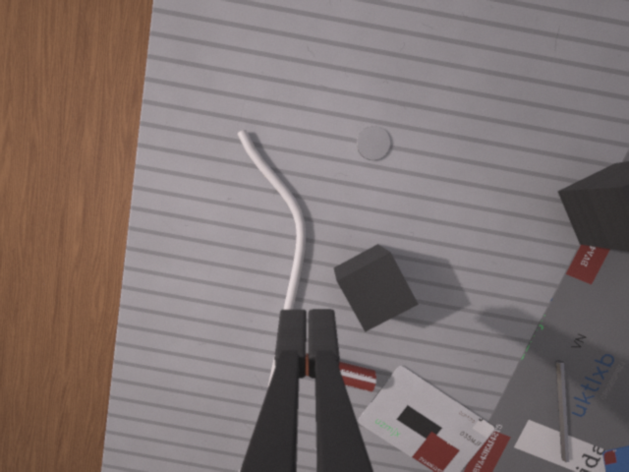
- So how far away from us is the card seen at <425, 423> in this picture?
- Its depth is about 0.205 m.
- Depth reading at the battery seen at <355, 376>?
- About 0.190 m.
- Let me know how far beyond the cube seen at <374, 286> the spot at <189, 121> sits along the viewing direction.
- The spot at <189, 121> is 0.026 m farther back.
